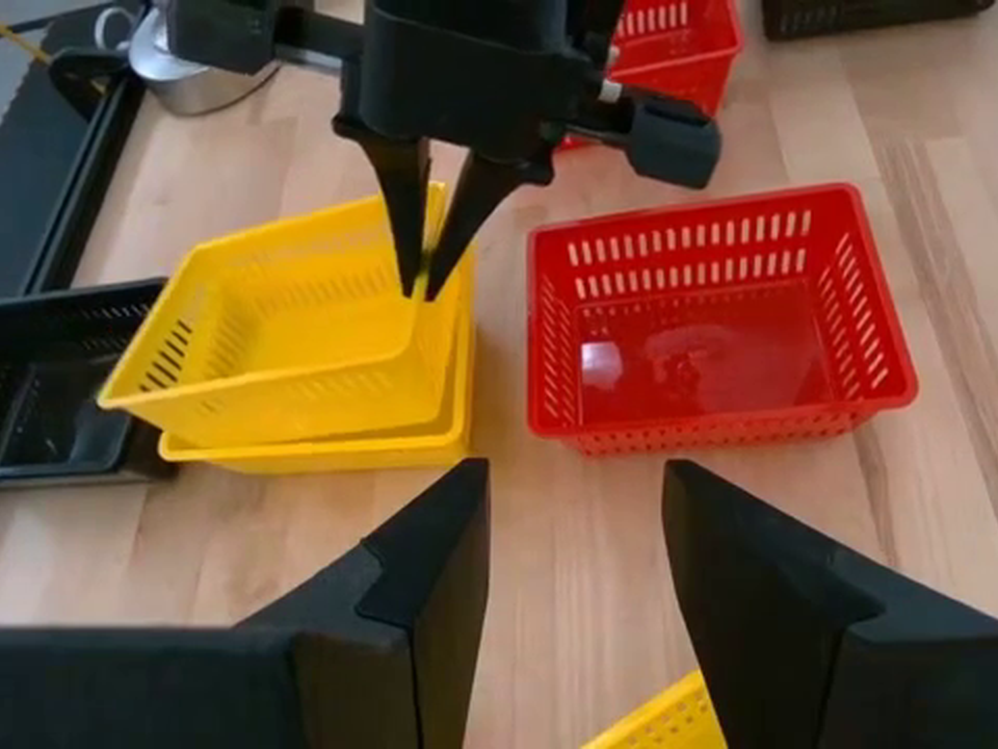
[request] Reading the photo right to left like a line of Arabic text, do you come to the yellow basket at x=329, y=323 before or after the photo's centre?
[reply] After.
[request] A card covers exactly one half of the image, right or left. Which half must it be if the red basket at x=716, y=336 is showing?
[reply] Left.
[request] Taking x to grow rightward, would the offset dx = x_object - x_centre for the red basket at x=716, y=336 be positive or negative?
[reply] Positive.
